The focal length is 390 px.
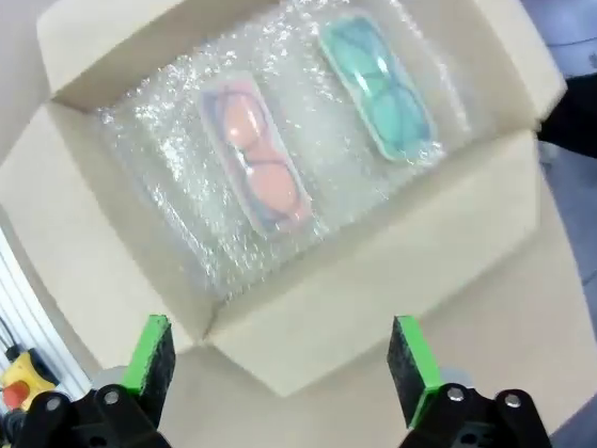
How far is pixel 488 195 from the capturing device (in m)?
0.320

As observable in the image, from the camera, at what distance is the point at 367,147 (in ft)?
1.253

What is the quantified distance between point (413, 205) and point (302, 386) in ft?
0.693

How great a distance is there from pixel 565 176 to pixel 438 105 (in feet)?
4.346

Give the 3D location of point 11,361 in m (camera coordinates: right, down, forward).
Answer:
(-0.497, 0.236, 0.505)

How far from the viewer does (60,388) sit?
1.777 feet

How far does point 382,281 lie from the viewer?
0.327m

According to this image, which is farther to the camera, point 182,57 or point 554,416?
point 554,416

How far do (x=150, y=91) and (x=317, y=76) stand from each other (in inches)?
6.84

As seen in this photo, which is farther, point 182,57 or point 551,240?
point 551,240

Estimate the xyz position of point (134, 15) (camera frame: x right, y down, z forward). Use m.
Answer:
(-0.140, -0.181, 0.277)

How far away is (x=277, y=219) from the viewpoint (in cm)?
38.6

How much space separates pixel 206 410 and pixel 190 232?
0.694ft

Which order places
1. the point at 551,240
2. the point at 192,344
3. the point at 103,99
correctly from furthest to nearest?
the point at 551,240 → the point at 103,99 → the point at 192,344

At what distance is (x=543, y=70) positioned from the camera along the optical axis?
1.082ft

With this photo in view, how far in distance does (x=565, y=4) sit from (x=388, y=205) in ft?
5.996

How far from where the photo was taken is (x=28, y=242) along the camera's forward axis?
305mm

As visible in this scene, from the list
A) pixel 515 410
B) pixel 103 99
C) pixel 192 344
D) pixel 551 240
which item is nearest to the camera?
pixel 515 410

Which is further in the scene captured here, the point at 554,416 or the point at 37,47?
the point at 554,416

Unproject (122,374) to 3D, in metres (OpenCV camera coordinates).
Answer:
(-0.052, 0.045, 0.100)

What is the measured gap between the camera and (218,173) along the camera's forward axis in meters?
0.378

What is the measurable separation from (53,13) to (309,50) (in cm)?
27.4

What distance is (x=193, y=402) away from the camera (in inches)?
15.92
